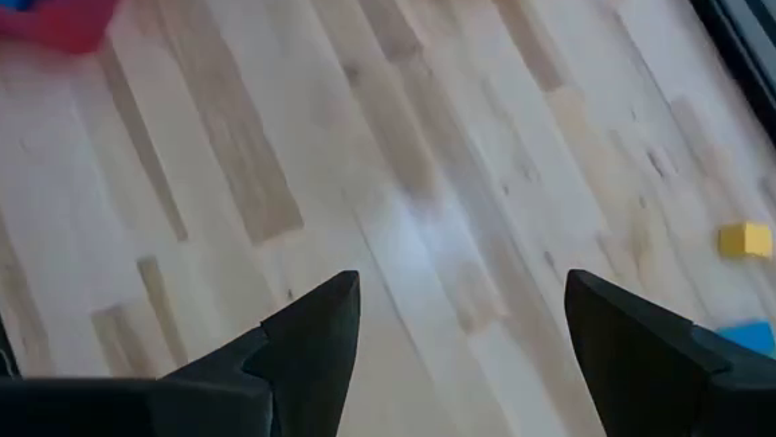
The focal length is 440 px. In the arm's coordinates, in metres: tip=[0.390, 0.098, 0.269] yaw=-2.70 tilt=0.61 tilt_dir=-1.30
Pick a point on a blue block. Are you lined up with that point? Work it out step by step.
Blue block: pixel (752, 334)
Spot straight below the gripper: (394, 312)
Gap right in the picture ≈ 0.337 m
Gap up in the picture ≈ -0.019 m
Picture right, in the arm's axes = (cos(yaw), sin(yaw)) = (cos(-2.70), sin(-2.70)) = (-0.904, -0.427)
Picture up, in the arm's axes = (-sin(yaw), cos(yaw)) = (0.427, -0.904)
Move = gap right × picture right + gap up × picture up = 0.337 × (-0.904, -0.427) + (-0.019) × (0.427, -0.904) = (-0.313, -0.127) m
Goal = tip + move = (0.390, 0.098) + (-0.313, -0.127) = (0.077, -0.029) m
Length of the move = √((-0.313)² + (-0.127)²) = 0.338 m
Lined up (within 0.02 m)? 0.338 ≥ 0.02, so no
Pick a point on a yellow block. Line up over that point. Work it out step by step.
Yellow block: pixel (743, 238)
Spot straight below the gripper: (394, 312)
Gap right in the picture ≈ 0.329 m
Gap up in the picture ≈ 0.069 m
Picture right, in the arm's axes = (cos(yaw), sin(yaw)) = (cos(-2.70), sin(-2.70)) = (-0.904, -0.427)
Picture up, in the arm's axes = (-sin(yaw), cos(yaw)) = (0.427, -0.904)
Move = gap right × picture right + gap up × picture up = 0.329 × (-0.904, -0.427) + 0.069 × (0.427, -0.904) = (-0.268, -0.203) m
Goal = tip + move = (0.390, 0.098) + (-0.268, -0.203) = (0.122, -0.105) m
Length of the move = √((-0.268)² + (-0.203)²) = 0.336 m
Lined up to begin with (within 0.02 m)? 0.336 ≥ 0.02, so no
